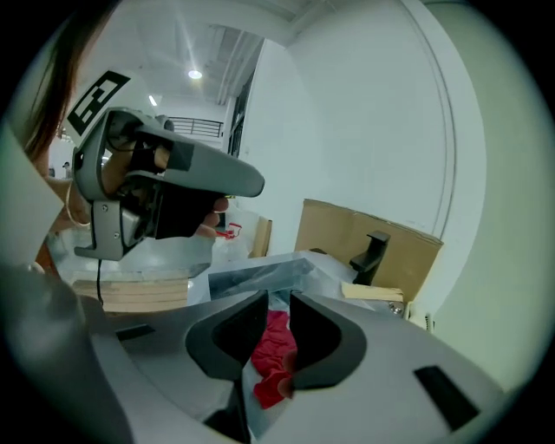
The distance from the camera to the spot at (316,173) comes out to sixty-four centimetres.
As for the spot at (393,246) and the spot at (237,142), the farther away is the spot at (237,142).
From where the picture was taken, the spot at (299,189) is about seventy-six centimetres away.
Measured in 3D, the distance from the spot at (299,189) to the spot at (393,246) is fifty-six centimetres.
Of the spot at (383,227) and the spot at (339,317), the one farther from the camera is the spot at (383,227).
